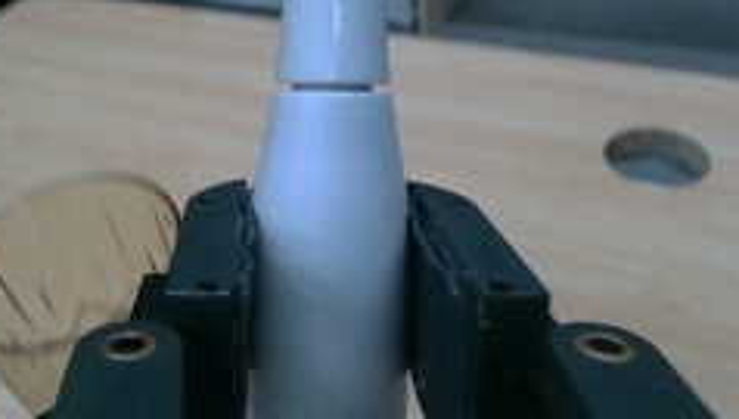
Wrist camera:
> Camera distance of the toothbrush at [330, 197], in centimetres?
Roughly 8.9 cm from the viewpoint.
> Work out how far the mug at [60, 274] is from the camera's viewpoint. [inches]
The depth is 9.1 in.
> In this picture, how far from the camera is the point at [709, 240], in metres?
About 0.332 m from the camera.
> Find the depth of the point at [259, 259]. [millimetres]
The depth is 92 mm.
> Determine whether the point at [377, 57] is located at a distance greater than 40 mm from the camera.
Yes.
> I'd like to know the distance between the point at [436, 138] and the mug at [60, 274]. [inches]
They're about 9.2 in apart.
